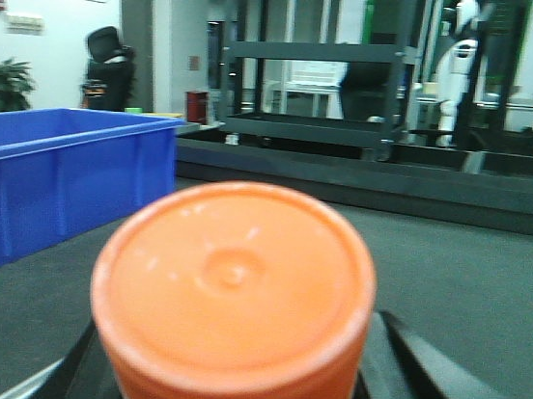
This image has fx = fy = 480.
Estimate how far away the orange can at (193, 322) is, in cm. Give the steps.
Actual size: about 4.1 cm
Opposite edges: (96, 322), (368, 322)
Size in the image = 368 - 96 = 272 px
Depth = focal length * actual size / size in the image = 480 * 4.1 / 272 = 7.2 cm
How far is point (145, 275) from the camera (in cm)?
8.0
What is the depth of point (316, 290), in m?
0.075
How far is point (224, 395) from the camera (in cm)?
6.6
